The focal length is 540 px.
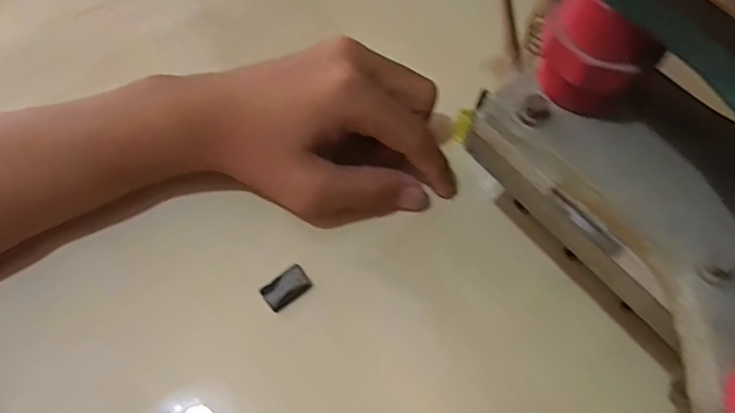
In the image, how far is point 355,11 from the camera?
1.393 ft

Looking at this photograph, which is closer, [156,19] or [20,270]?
[20,270]

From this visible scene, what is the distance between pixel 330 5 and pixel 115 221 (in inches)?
9.06

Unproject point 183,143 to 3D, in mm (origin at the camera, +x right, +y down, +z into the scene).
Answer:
(-91, -31, 269)

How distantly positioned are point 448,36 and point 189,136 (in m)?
0.276

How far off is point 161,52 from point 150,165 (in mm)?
116

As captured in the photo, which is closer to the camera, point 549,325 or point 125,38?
point 549,325

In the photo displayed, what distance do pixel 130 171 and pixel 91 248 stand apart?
0.049m

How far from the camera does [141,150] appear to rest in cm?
26.8

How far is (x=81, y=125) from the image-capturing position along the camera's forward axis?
25.7 centimetres

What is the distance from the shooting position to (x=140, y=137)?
0.265m

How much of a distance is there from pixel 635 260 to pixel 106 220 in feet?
0.812

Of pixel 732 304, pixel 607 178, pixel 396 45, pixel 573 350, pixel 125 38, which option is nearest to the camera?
pixel 732 304

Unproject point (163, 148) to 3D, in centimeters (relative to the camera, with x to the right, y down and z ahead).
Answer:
(-10.2, -2.9, 27.0)

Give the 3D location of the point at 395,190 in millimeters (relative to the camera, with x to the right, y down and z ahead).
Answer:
(14, -8, 276)

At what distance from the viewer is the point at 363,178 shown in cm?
26.9

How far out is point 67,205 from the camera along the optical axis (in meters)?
0.271

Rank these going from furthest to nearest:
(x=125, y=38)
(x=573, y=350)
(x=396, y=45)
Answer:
(x=396, y=45) > (x=125, y=38) > (x=573, y=350)

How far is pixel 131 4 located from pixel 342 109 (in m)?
0.212

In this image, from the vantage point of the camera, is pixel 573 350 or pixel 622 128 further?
pixel 573 350

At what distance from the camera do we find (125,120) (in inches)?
10.26

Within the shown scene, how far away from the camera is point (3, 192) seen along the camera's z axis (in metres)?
0.258

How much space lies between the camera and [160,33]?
350 millimetres
